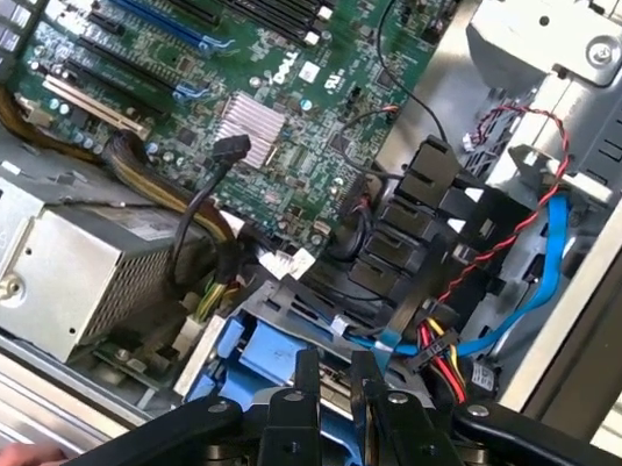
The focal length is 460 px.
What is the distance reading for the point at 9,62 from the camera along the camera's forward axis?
35.5 cm

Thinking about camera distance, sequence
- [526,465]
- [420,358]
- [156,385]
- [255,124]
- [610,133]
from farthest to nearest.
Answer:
1. [255,124]
2. [610,133]
3. [156,385]
4. [420,358]
5. [526,465]

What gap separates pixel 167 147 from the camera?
0.357 m

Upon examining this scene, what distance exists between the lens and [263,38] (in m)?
0.351

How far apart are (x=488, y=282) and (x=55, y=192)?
244 millimetres

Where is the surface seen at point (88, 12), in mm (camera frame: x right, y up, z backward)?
(-175, 174, -355)

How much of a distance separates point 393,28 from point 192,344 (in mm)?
269

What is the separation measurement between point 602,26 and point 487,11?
65mm

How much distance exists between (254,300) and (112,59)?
0.238 meters

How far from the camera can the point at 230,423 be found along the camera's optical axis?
0.097 m

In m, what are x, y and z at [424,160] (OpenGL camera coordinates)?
(0.068, 0.043, -0.274)

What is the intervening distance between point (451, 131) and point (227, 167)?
7.13 inches

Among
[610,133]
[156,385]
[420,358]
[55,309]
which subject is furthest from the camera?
[610,133]

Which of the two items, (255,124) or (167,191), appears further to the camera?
(255,124)

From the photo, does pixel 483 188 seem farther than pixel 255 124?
No

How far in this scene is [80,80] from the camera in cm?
35.4

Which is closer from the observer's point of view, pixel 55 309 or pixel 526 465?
pixel 526 465

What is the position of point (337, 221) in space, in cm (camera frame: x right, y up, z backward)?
(2.0, 0.9, -35.5)

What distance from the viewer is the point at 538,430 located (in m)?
0.095

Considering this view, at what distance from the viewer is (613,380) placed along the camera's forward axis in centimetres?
19.9

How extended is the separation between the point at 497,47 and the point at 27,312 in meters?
0.287

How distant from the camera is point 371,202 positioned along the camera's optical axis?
0.349 meters

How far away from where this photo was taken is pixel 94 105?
34.4 centimetres
